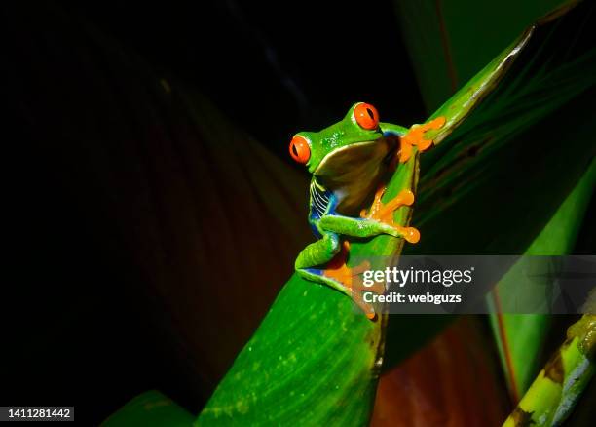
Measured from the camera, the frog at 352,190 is 208 mm away.
